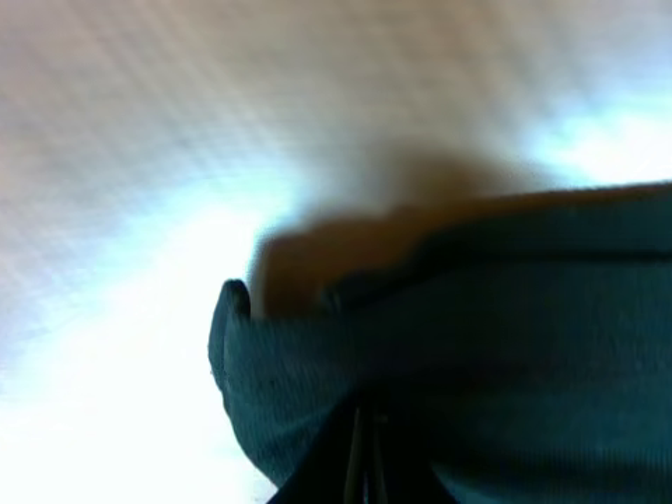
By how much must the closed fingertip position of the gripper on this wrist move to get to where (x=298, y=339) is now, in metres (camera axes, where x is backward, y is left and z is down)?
(-0.003, 0.013, -0.015)

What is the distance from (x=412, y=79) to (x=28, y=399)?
12.9cm

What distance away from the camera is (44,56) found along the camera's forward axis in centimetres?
8.6

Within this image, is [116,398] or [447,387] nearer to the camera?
[447,387]

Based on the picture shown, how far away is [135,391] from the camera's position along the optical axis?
0.391ft

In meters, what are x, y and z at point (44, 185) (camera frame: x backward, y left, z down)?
(-0.098, 0.061, -0.014)

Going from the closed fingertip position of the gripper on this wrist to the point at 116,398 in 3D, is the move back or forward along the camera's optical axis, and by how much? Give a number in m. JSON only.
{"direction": "forward", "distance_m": 0.026}

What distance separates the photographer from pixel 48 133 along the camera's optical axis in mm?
93

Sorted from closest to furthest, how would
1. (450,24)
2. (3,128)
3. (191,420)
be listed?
1. (450,24)
2. (3,128)
3. (191,420)

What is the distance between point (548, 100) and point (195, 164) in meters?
0.066

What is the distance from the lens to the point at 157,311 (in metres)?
0.107

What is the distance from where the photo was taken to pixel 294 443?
10.1cm

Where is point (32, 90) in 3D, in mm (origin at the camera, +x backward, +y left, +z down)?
(-90, 57, -31)

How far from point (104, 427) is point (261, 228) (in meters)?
0.079

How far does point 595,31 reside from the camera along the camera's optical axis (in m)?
0.070

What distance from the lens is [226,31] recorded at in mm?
78

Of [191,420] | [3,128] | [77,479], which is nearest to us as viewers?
[3,128]

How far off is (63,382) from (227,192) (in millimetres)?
74

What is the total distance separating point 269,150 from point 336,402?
0.053 meters

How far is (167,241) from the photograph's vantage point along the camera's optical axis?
0.099 meters

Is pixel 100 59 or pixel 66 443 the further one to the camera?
pixel 66 443

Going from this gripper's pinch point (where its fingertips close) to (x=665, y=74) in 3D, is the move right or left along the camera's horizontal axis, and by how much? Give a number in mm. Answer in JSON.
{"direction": "right", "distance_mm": 49}

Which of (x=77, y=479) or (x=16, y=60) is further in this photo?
(x=77, y=479)

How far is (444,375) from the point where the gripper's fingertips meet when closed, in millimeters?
19

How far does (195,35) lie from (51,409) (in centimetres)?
10.8

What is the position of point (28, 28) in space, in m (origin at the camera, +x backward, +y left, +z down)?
(-0.085, 0.055, -0.040)

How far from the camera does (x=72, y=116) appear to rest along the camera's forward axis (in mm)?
91
